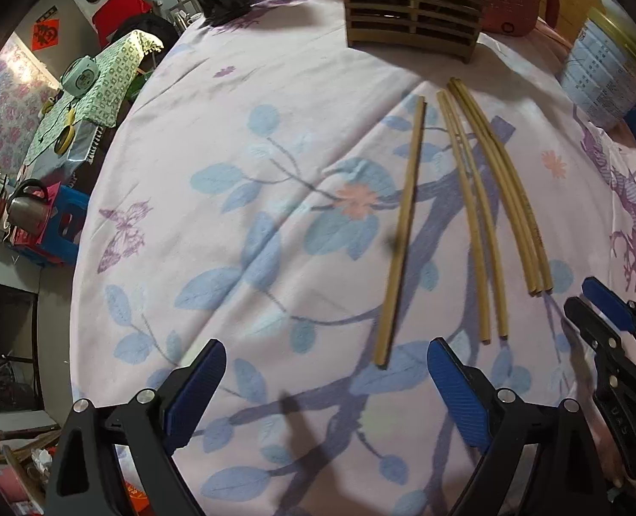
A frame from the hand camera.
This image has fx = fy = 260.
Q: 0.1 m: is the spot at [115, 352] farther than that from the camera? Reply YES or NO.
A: YES.
